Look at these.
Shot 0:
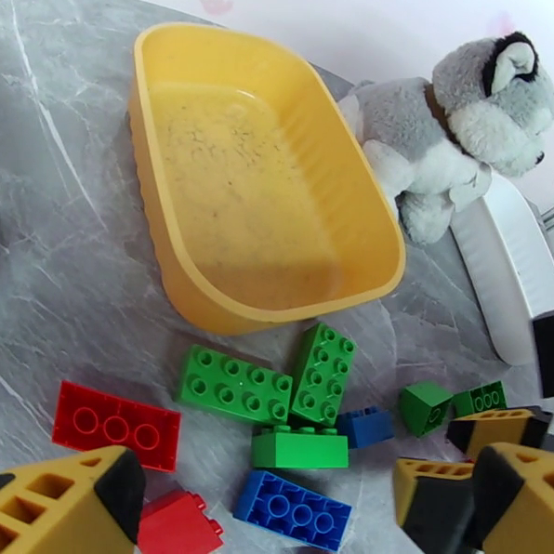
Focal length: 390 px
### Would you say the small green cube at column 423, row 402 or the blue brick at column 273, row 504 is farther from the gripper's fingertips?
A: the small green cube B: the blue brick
A: the small green cube

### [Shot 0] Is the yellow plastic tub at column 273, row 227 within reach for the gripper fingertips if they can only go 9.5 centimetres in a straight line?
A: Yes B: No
B: No

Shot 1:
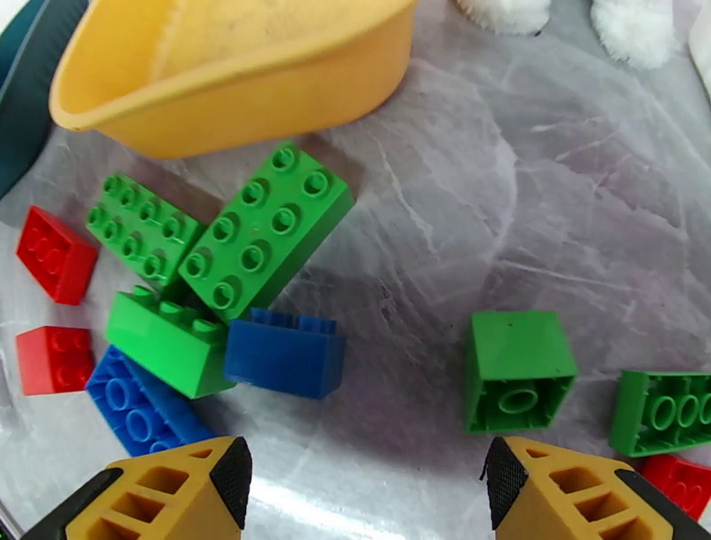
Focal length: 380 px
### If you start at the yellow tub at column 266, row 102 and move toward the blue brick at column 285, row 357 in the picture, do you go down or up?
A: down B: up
A: down

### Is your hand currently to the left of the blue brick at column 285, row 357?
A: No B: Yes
A: No

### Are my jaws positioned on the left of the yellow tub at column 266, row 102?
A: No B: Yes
A: No

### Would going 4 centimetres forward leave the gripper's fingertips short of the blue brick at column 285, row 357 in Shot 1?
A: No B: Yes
A: No

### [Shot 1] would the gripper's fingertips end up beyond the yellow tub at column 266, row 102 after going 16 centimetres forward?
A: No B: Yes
B: Yes

